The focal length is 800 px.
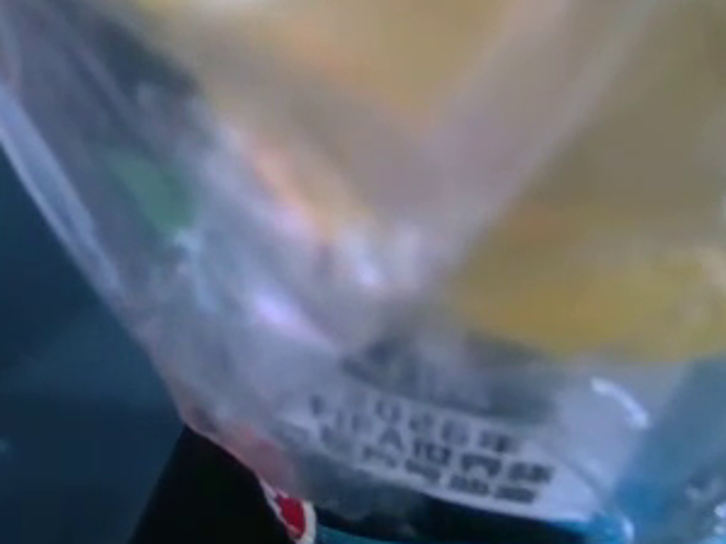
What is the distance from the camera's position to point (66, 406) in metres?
0.238

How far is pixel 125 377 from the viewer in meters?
0.246

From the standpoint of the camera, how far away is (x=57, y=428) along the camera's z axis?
23.4 centimetres

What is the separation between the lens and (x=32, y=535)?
21.9cm

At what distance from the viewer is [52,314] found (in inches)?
9.89

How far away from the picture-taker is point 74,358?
9.67 inches

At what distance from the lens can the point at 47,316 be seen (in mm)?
250
